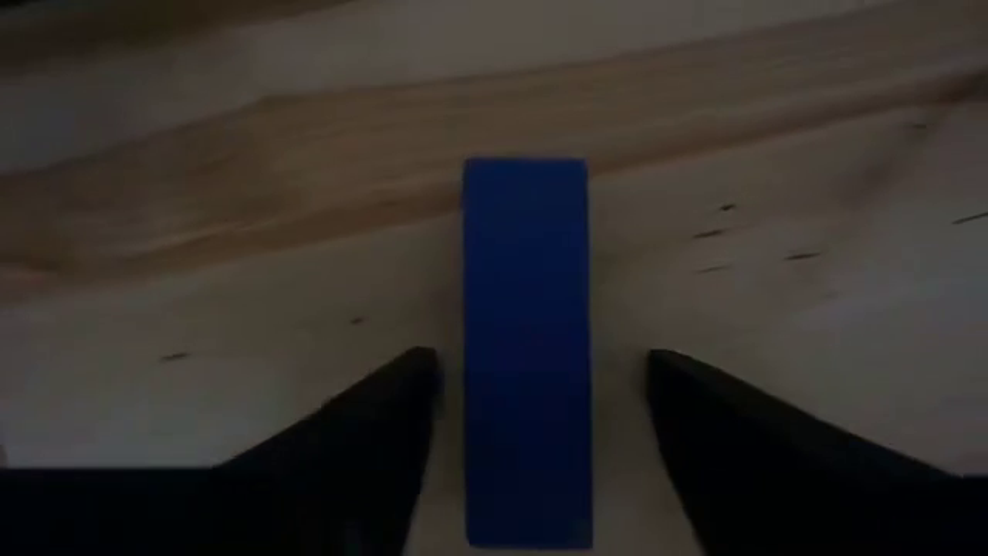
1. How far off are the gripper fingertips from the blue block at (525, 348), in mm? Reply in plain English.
The separation between the fingertips and the blue block at (525, 348) measures 22 millimeters.
